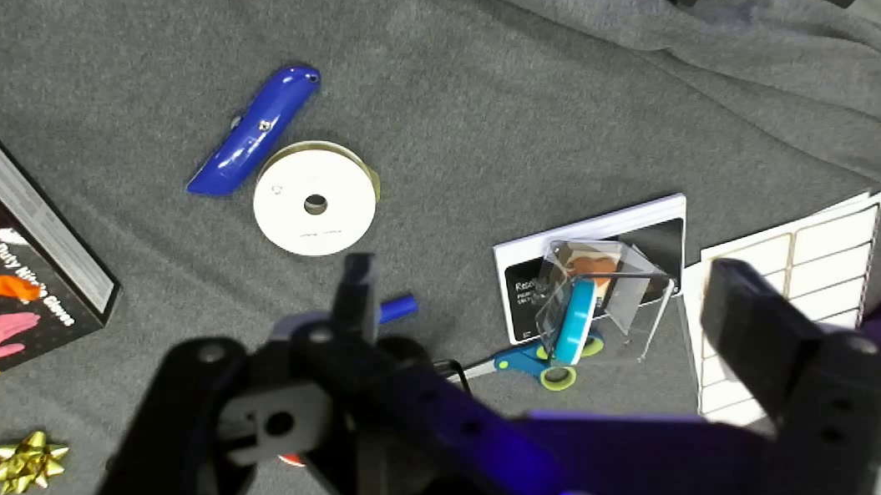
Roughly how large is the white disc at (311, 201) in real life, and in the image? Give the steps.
Real size ≈ 10.0 cm
Edge pixels: (255, 191), (373, 213)
Size in the image = √((373 − 255)² + (213 − 191)²) = 120 px
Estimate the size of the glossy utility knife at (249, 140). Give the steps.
Real size ≈ 13.6 cm
Edge pixels: (208, 195), (307, 66)
Size in the image = √((307 − 208)² + (195 − 66)²) = 163 px
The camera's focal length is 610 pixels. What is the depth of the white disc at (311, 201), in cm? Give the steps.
Depth = focal length × real size / size in the image = 610 × 10.0 / 120 = 50.8 cm
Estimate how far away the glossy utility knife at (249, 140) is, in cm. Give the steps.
Depth = focal length × real size / size in the image = 610 × 13.6 / 163 = 50.9 cm
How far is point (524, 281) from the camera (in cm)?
62.5
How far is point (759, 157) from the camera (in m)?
0.619
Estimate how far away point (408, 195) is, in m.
0.558
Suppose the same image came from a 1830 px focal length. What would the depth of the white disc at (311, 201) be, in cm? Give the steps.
Depth = focal length × real size / size in the image = 1830 × 10.0 / 120 = 152.5 cm
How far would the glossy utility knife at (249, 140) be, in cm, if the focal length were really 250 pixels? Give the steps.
Depth = focal length × real size / size in the image = 250 × 13.6 / 163 = 20.9 cm
